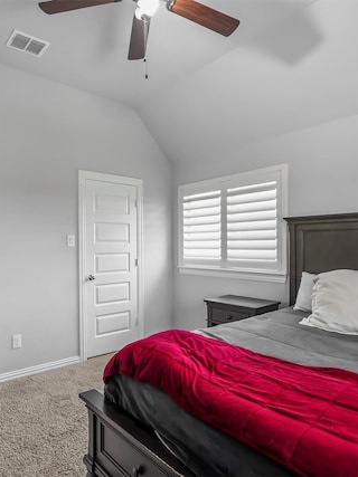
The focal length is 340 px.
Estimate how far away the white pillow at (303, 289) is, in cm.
269.9
